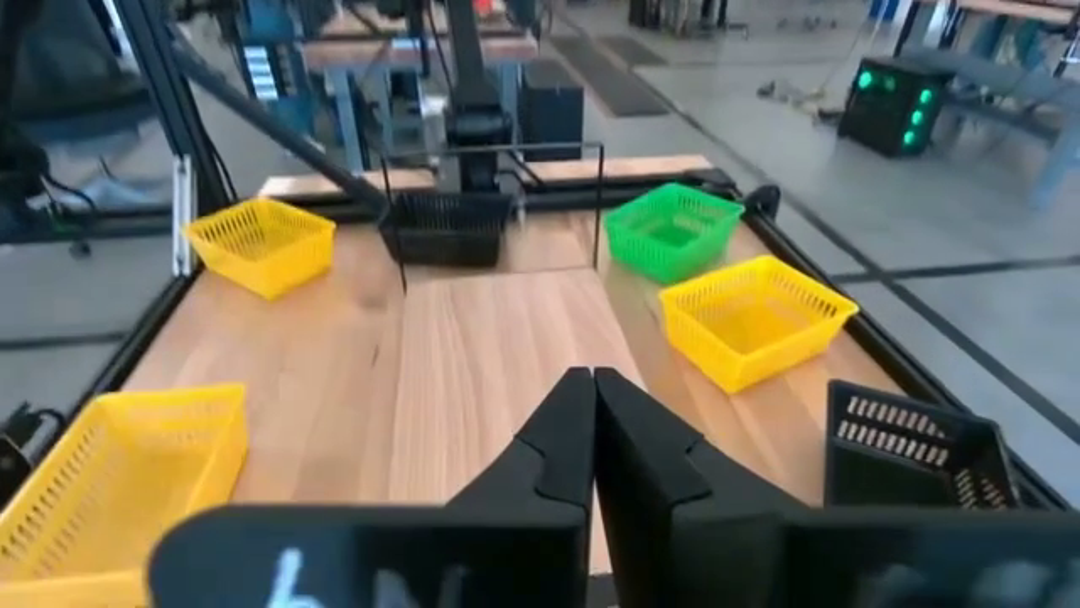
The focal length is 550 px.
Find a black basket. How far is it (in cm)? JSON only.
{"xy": [429, 242], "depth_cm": 66.7}
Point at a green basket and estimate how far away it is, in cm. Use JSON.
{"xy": [669, 228], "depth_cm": 74.7}
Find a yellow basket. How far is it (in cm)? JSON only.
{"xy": [755, 318], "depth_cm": 58.7}
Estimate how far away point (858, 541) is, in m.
0.034
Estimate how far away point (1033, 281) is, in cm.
225.7
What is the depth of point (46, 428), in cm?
45.0
